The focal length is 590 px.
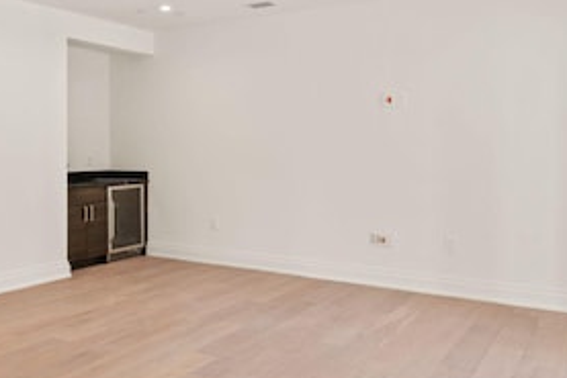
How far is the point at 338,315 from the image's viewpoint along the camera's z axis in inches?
186

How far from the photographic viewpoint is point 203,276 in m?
5.91

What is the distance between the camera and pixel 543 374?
3.67 m

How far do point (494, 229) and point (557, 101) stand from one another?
115 centimetres

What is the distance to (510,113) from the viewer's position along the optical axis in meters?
5.17

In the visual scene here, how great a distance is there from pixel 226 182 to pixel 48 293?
2294mm

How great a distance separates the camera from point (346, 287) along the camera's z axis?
5.68 metres

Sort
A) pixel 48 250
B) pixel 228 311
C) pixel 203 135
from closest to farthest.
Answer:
pixel 228 311 → pixel 48 250 → pixel 203 135

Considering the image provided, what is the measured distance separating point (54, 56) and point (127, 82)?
5.20ft

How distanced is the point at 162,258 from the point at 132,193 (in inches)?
33.6

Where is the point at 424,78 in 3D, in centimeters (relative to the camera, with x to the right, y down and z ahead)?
(123, -101, 548)

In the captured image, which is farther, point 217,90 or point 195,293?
point 217,90

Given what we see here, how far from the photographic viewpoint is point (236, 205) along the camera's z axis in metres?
6.48

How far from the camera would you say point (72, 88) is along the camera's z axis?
6.66 meters

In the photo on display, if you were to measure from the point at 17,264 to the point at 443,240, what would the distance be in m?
3.88

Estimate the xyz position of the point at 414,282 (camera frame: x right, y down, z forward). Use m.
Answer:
(1.14, 0.84, 5.60)

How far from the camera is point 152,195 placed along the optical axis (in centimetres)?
700

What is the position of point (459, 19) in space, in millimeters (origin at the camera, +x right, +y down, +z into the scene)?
(1494, -1493, 5314)

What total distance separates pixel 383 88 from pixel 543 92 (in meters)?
1.31

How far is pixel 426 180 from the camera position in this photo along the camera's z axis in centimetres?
552

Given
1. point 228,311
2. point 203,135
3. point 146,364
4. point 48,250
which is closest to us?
point 146,364

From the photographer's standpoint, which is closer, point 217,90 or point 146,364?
point 146,364

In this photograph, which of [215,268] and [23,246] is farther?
[215,268]
